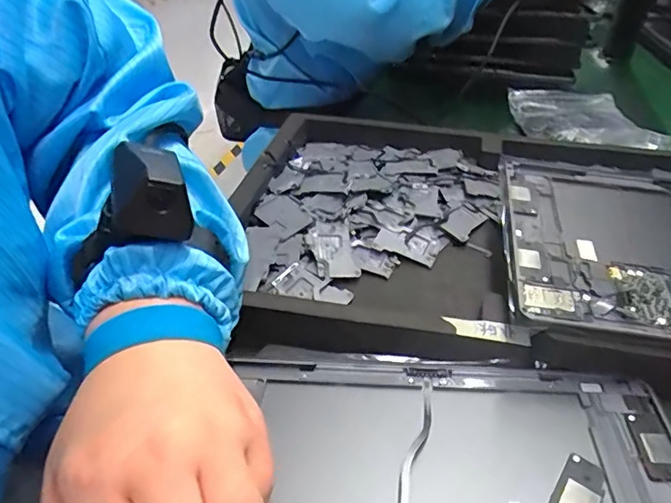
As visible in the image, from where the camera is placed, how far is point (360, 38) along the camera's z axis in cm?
52.6

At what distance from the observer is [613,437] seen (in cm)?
25.6

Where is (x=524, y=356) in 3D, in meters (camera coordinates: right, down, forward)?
(0.111, 0.061, 0.290)

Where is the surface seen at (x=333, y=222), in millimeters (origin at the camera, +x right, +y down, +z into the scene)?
(-1, -23, 401)

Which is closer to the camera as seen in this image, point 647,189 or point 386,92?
point 647,189

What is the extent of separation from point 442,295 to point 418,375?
0.249 feet

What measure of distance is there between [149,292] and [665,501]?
0.857 ft

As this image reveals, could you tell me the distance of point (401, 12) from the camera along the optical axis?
1.565ft

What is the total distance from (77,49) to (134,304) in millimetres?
139

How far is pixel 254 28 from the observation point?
70.7 centimetres

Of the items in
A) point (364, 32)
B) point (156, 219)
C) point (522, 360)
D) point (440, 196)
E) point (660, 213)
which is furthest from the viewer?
point (364, 32)

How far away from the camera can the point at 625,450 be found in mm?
250

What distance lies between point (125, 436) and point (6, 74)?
0.586 feet

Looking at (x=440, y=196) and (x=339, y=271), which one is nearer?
(x=339, y=271)

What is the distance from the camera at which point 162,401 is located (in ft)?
0.647

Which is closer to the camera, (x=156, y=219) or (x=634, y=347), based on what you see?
(x=156, y=219)

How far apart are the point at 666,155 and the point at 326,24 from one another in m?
0.374

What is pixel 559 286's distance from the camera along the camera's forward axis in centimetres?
29.1

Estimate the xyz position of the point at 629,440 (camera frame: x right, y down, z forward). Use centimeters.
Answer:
(15.3, 9.9, 25.4)

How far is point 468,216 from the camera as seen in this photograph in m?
0.425

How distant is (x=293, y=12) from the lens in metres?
0.562

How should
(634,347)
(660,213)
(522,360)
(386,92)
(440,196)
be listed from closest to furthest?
(634,347)
(522,360)
(660,213)
(440,196)
(386,92)
